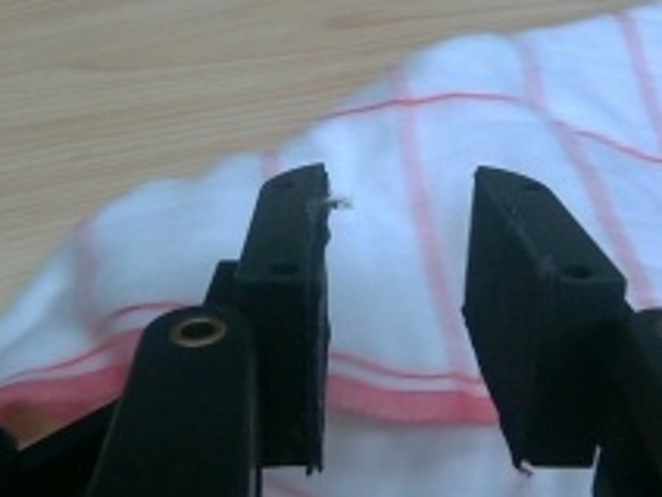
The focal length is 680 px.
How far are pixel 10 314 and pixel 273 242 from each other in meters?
0.118

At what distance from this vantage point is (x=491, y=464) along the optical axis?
0.539 feet

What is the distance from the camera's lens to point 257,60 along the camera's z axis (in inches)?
9.13

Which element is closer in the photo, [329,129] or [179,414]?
[179,414]

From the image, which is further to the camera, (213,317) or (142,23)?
(142,23)

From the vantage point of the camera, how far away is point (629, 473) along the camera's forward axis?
7.1 cm

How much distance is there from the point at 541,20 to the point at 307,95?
4.01 inches

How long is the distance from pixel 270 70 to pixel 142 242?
8.2cm

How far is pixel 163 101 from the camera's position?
21.9cm

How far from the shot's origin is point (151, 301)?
0.560 feet

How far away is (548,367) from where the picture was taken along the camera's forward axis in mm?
78

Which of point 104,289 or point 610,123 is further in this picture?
point 610,123

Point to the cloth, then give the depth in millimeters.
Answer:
(641, 123), 230 millimeters

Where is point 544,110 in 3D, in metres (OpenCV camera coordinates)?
(0.073, -0.047, 0.229)

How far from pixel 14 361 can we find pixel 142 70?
0.107 metres

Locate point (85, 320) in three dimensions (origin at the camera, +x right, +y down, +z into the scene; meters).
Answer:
(-0.061, 0.018, 0.170)

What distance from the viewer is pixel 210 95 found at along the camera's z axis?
221 mm

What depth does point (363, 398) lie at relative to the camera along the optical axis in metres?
0.168
